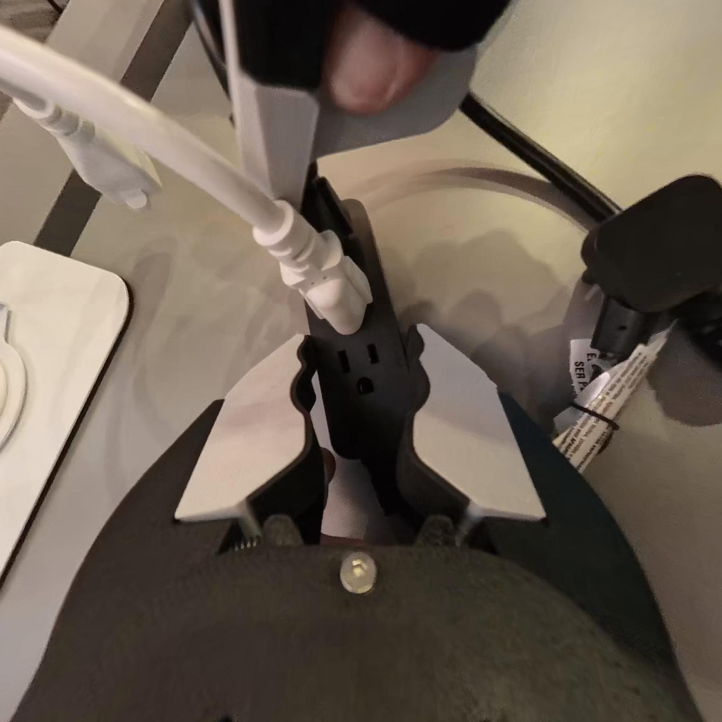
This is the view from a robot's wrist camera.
[request] What's the depth of the point at (238, 341) in this frame?
A. 4.0 cm
B. 17.2 cm
C. 8.3 cm
D. 1.9 cm
[reply] B. 17.2 cm
[request] How do the black plug located at (324, 207) and the table located at (481, 150) compare, which is closer to the camera?
A. the black plug
B. the table
[reply] A. the black plug
[request] Tell me the distance from the viewpoint to the white plug located at (332, 285).
A. 10.5 cm
B. 16.7 cm
[reply] A. 10.5 cm
